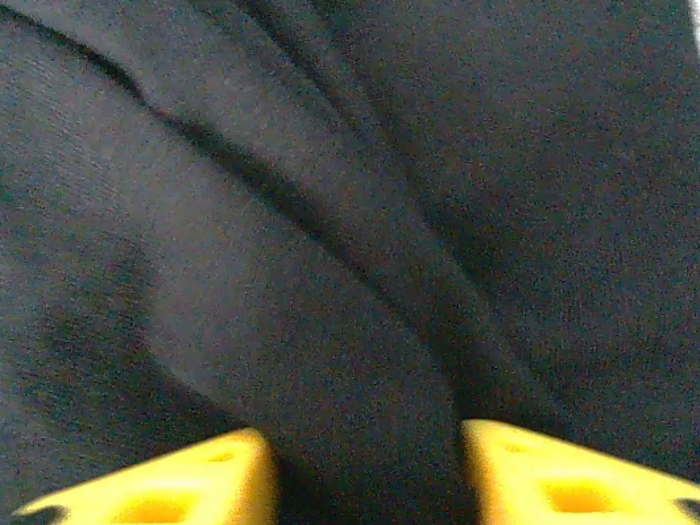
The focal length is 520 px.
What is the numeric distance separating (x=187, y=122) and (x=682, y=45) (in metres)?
0.085

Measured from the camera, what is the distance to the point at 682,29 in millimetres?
86

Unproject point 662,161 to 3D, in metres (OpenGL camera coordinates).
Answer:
(0.056, 0.018, -0.089)

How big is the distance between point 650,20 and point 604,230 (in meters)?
0.037

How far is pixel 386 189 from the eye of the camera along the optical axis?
8.7 cm

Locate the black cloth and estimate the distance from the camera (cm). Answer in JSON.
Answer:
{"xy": [335, 333], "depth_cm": 8.1}

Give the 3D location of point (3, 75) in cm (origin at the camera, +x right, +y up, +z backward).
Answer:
(-5.7, 3.0, -8.4)

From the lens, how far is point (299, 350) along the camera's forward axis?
0.264 feet

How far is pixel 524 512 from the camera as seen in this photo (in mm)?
62

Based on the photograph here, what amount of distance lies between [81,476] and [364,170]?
7.0cm

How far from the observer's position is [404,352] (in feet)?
0.276

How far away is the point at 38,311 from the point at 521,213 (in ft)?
0.281

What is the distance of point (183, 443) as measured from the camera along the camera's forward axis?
9.0cm

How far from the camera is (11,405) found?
0.290ft

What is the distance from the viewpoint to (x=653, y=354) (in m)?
0.090
